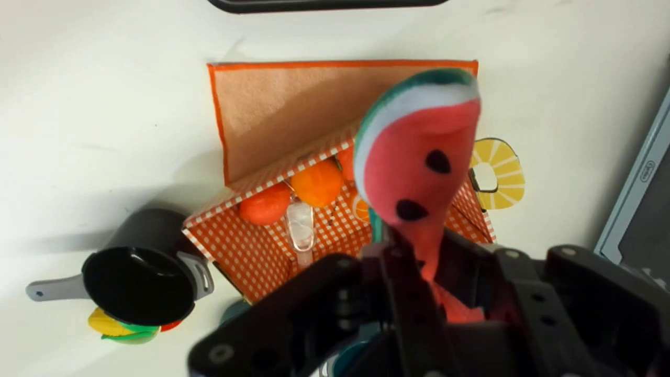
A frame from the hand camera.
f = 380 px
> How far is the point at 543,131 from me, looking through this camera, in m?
0.450 metres.
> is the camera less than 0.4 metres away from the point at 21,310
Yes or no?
No.
